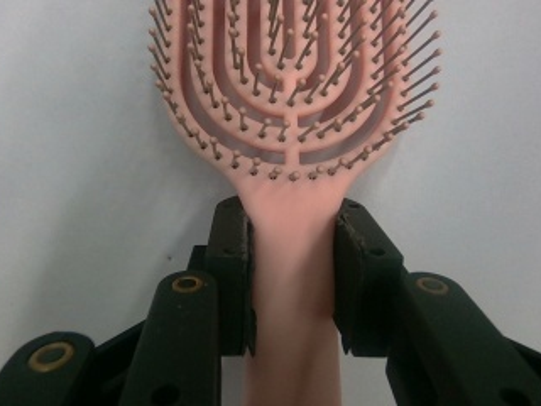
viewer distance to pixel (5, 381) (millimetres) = 50
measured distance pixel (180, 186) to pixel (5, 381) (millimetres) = 70
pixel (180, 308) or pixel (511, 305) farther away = pixel (511, 305)
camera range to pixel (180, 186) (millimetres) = 113
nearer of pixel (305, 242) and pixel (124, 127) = pixel (305, 242)
